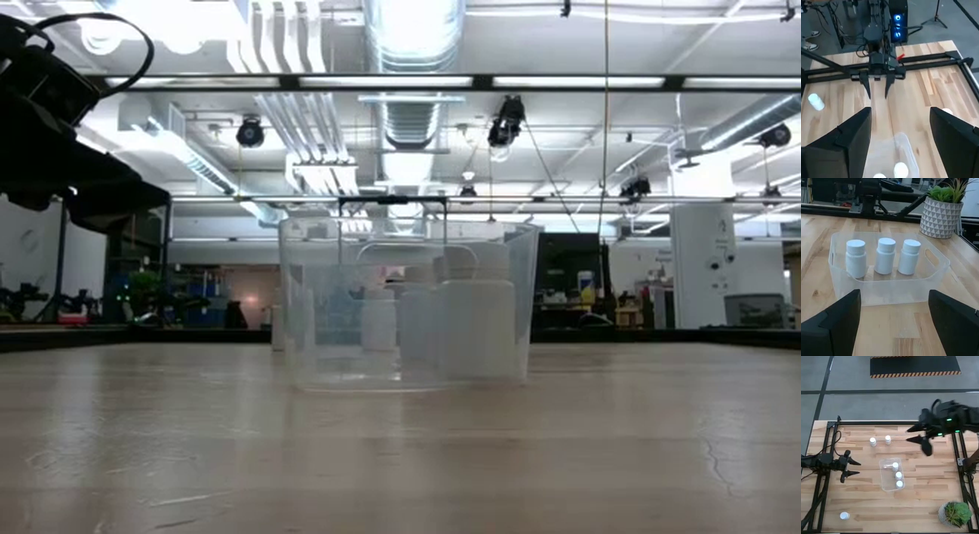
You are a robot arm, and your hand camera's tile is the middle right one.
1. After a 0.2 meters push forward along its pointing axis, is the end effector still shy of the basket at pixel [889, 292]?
No.
